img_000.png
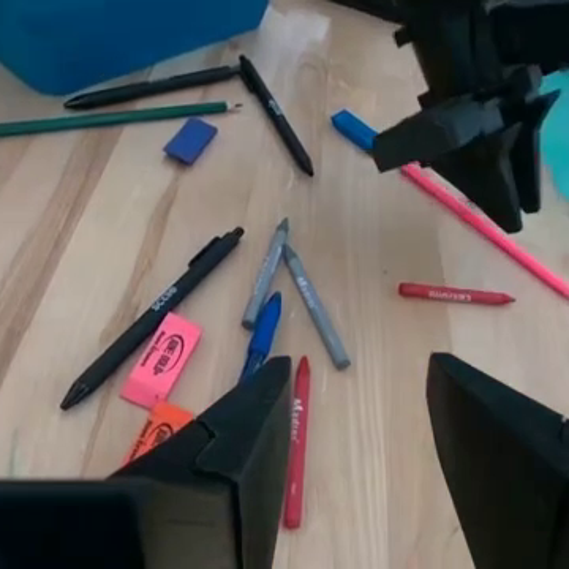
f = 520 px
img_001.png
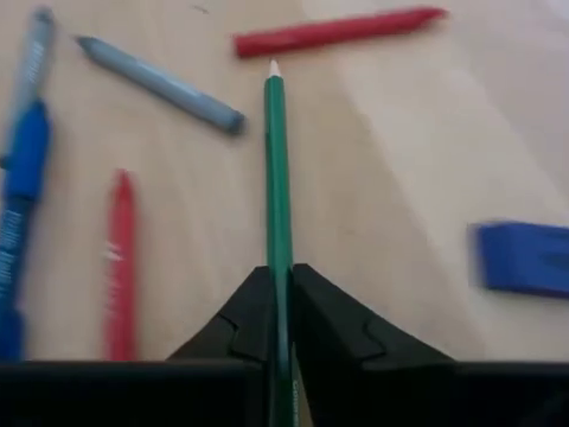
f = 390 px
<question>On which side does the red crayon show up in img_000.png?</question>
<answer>Right</answer>
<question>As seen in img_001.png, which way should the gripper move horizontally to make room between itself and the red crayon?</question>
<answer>Right</answer>
